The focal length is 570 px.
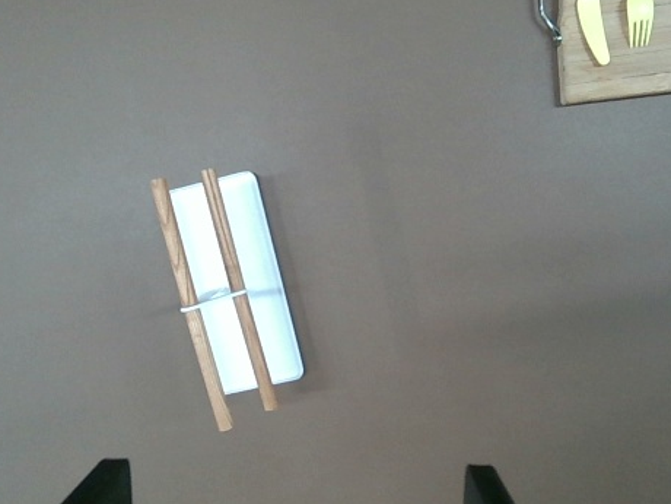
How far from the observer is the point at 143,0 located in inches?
24.52

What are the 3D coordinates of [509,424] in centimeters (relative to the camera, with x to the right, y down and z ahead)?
(20.0, 19.8, 63.8)

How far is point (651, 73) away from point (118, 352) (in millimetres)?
656

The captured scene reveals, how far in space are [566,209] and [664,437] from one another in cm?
28.5

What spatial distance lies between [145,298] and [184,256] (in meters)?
0.16

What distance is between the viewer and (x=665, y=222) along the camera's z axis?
613mm

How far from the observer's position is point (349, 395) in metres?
0.65

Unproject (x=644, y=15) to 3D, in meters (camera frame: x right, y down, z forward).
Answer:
(0.310, -0.237, 0.577)

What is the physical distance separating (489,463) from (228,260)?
1.253ft

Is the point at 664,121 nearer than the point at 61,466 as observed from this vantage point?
Yes

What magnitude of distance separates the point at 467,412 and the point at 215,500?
0.32 m

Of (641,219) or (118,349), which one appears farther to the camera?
(118,349)

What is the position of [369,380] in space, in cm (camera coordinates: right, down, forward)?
(3.9, 14.8, 64.2)

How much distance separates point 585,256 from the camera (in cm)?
62.0

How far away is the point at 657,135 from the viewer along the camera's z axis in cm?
60.6

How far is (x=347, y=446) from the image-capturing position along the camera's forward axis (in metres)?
0.65

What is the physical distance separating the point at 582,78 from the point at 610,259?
19.5cm

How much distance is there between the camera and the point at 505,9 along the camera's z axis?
60.5 cm

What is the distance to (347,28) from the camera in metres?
0.61

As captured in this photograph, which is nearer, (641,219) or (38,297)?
(641,219)

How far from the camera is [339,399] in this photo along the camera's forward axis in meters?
0.65
